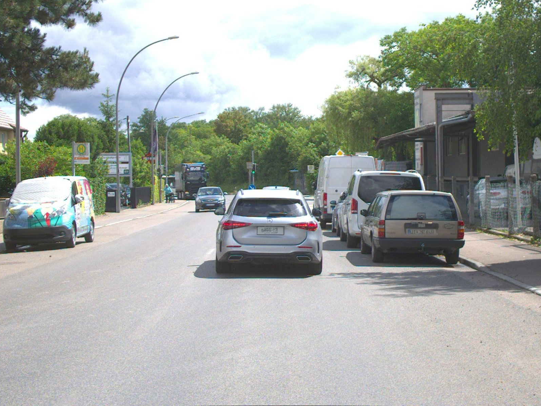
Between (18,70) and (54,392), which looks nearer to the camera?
(54,392)

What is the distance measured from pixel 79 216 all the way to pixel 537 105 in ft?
42.5

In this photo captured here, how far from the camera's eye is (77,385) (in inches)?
350

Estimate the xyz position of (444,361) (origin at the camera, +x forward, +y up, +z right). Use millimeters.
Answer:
(10209, -1386, 1536)

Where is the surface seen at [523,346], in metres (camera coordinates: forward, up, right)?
(11.18, -1.38, 2.44)

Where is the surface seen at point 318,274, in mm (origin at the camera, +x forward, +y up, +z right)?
(19233, -1172, 800)

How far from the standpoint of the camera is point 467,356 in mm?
10478

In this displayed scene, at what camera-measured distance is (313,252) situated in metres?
18.5

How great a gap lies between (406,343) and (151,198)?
221ft

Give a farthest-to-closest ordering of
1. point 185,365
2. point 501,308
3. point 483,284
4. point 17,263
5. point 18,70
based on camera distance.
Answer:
point 18,70 → point 17,263 → point 483,284 → point 501,308 → point 185,365

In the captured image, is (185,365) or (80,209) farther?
(80,209)

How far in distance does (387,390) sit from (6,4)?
16838 millimetres

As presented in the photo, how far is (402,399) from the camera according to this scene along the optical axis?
27.3 ft

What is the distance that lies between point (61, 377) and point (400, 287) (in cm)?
911

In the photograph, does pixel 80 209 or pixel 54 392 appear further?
pixel 80 209

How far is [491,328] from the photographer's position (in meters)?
12.6

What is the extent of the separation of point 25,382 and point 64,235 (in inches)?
789

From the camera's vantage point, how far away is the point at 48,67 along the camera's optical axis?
2778cm

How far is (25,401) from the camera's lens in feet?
27.1

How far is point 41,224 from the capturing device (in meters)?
28.6

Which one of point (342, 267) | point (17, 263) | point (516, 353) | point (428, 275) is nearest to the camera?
point (516, 353)

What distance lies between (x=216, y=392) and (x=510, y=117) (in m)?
13.8

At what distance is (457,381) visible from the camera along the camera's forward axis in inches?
358
